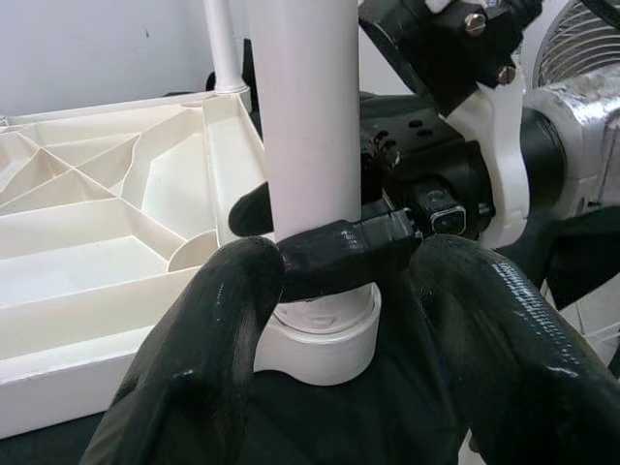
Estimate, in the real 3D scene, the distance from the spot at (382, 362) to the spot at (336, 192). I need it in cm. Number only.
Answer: 9.8
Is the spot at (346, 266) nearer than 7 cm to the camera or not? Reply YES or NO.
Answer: NO
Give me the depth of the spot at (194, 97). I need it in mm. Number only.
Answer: 449
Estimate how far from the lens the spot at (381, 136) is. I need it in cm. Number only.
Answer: 16.2
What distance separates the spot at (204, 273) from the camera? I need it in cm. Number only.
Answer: 7.5
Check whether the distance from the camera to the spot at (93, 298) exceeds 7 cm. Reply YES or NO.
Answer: YES
